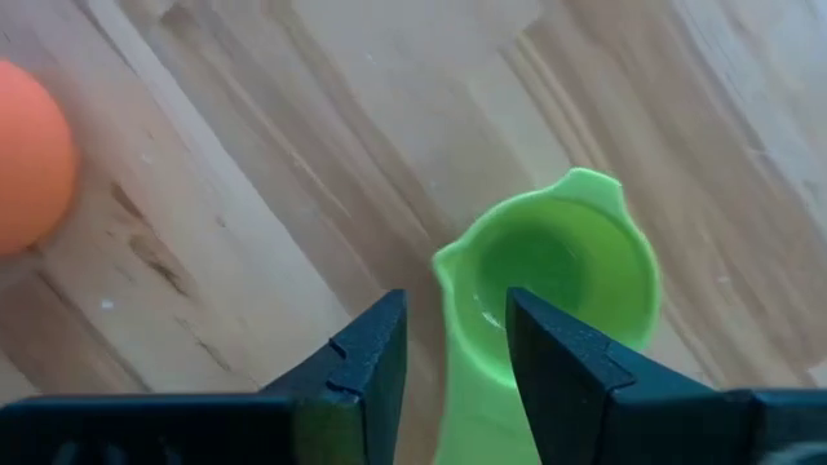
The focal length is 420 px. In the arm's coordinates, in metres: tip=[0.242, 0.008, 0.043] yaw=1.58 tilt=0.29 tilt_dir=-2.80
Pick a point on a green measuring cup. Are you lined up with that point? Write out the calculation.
Green measuring cup: at (558, 244)
Going straight down, the gripper lands at: (462, 285)
Error right in the image ≈ 0.033 m
Error up in the image ≈ 0.011 m
Image right, in the arm's axes = (cos(yaw), sin(yaw)) = (cos(1.58), sin(1.58)) = (-0.009, 1.000)
Image up, in the arm's axes = (-sin(yaw), cos(yaw)) = (-1.000, -0.009)
Move = error right × image right + error up × image up = 0.033 × (-0.009, 1.000) + 0.011 × (-1.000, -0.009) = (-0.011, 0.033) m
Goal = tip + move = (0.242, 0.008) + (-0.011, 0.033) = (0.231, 0.041) m
Distance to move = √((-0.011)² + 0.033²) = 0.035 m
Lined up (within 0.02 m)? 0.035 ≥ 0.02, so no
